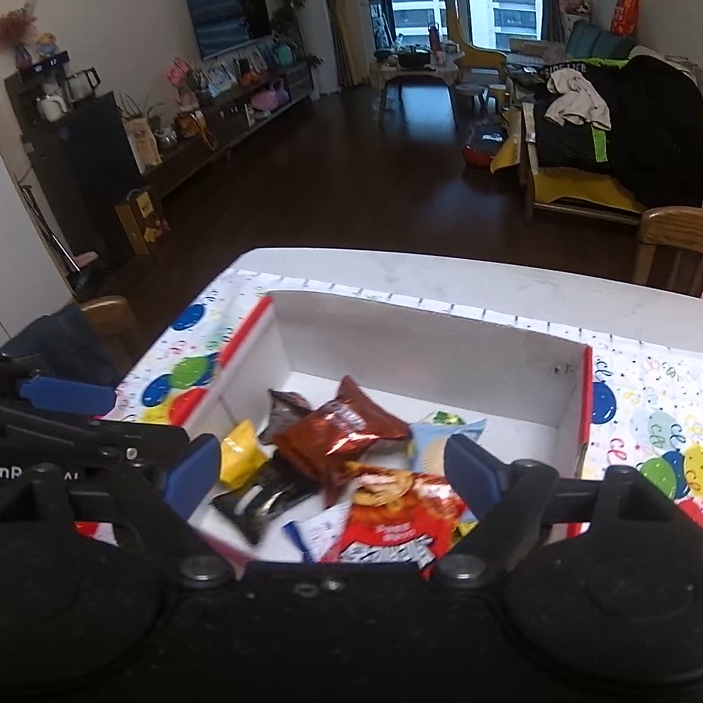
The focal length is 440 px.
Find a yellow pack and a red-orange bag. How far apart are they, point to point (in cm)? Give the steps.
Yellow pack: at (239, 459), depth ~ 34.8 cm
Red-orange bag: at (397, 518), depth ~ 27.3 cm
Difference across the image ~ 12.2 cm
Depth difference = 34.8 - 27.3 = 7.5 cm
Distance = sqrt(difference across the image**2 + depth difference**2) = sqrt(12.2**2 + 7.5**2) = 14.3 cm
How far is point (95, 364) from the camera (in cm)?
59.3
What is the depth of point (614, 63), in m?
1.26
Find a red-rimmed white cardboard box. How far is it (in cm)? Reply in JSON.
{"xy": [582, 403], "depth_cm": 26.1}
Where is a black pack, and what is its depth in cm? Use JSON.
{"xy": [265, 500], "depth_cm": 32.7}
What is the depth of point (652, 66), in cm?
114.0
